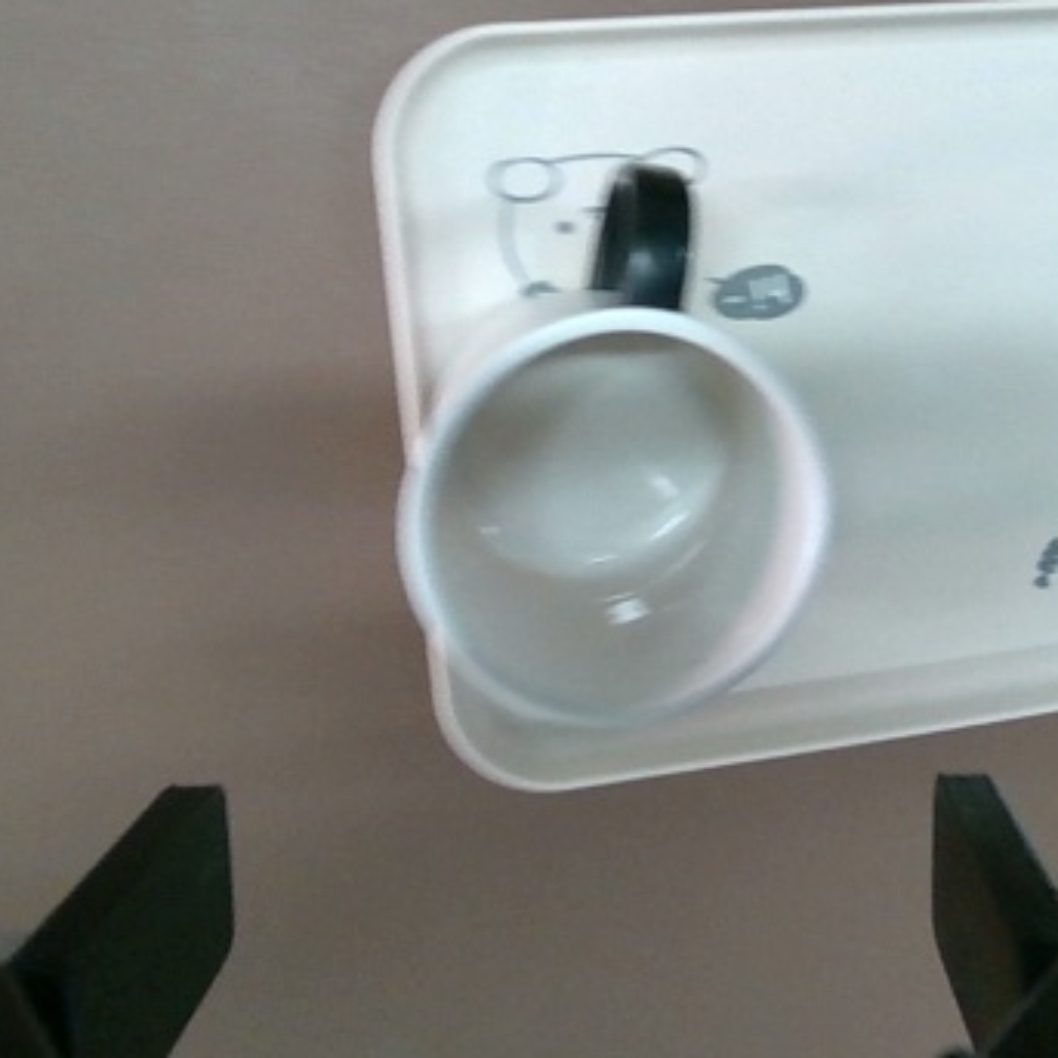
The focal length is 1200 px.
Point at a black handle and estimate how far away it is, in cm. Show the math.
Location: (649, 211)
Endpoints: (633, 304), (656, 167)
Size in pixels = sqrt((656 - 633)^2 + (304 - 167)^2) = 139 px
True size ≈ 3.3 cm
Depth = focal length * true size / size in pixels = 1200 * 3.3 / 139 = 28.5 cm
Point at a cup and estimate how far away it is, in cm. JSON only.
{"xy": [615, 498], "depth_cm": 34.5}
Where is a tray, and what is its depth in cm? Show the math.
Location: (1056, 248)
Endpoints: (876, 9), (914, 732)
Size in pixels = sqrt((914 - 876)^2 + (732 - 9)^2) = 724 px
True size ≈ 22.3 cm
Depth = focal length * true size / size in pixels = 1200 * 22.3 / 724 = 37.0 cm
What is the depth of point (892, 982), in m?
0.394
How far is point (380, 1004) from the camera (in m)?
0.360
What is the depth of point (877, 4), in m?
0.343
